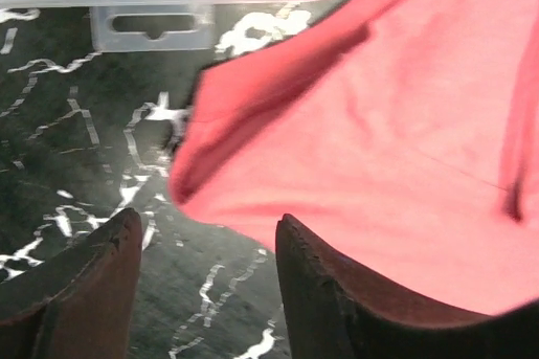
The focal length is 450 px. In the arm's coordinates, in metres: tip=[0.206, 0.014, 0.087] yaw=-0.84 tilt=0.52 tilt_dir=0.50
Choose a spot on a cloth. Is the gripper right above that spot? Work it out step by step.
Cloth: at (445, 126)
Going straight down, the gripper lands at: (188, 149)
Gap right in the picture ≈ 0.129 m
Gap up in the picture ≈ 0.008 m
Picture right, in the arm's axes = (cos(yaw), sin(yaw)) = (cos(-0.84), sin(-0.84)) = (0.667, -0.745)
Picture up, in the arm's axes = (-sin(yaw), cos(yaw)) = (0.745, 0.667)
Move = gap right · picture right + gap up · picture up = 0.129 · (0.667, -0.745) + 0.008 · (0.745, 0.667) = (0.092, -0.091) m
Goal = tip + move = (0.206, 0.014) + (0.092, -0.091) = (0.298, -0.077) m
Length of the move = √(0.092² + (-0.091)²) = 0.129 m
Lined up (within 0.02 m)? 0.129 ≥ 0.02, so no
